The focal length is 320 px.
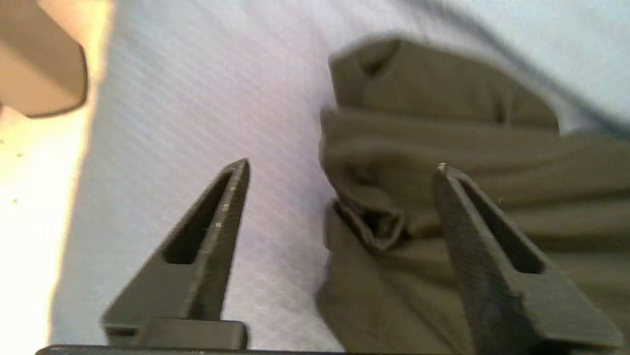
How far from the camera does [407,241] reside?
5.87 inches

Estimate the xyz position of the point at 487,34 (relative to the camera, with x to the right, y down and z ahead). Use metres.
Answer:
(0.140, -0.121, 0.260)

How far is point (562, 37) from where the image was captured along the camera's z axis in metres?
0.26

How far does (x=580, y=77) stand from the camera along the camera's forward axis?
248 millimetres

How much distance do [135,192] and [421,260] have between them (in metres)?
0.19

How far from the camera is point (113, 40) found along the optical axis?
0.852ft

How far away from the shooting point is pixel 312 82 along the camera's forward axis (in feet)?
0.80

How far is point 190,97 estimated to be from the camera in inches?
9.36

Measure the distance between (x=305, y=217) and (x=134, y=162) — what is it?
12.8cm

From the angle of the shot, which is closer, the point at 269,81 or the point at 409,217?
the point at 409,217

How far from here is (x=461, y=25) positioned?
0.26 metres

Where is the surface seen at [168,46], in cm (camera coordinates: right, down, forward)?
(-11.4, -10.6, 24.9)

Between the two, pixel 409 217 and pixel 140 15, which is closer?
pixel 409 217

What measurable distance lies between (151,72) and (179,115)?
0.04 metres

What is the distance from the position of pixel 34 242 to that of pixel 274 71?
21.1 centimetres

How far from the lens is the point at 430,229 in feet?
0.49

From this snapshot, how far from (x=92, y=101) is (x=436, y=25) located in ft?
0.92

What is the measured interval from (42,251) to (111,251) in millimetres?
55

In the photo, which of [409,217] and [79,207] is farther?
[79,207]

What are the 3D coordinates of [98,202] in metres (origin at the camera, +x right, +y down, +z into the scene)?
(-0.154, 0.014, 0.227)

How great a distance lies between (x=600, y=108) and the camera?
24.0cm
